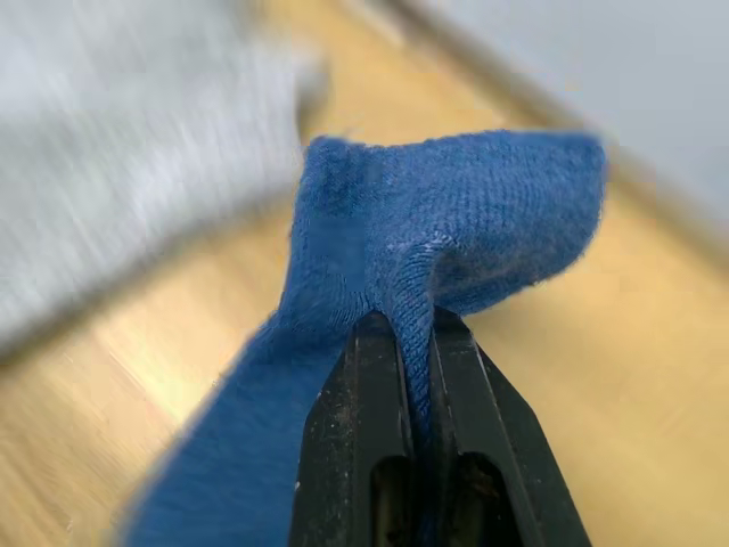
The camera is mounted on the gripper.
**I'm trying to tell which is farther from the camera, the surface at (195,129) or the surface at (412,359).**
surface at (195,129)

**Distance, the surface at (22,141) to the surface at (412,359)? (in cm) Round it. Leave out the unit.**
16

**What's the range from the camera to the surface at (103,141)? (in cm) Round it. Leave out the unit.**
16

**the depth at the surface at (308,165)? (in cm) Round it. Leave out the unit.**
11

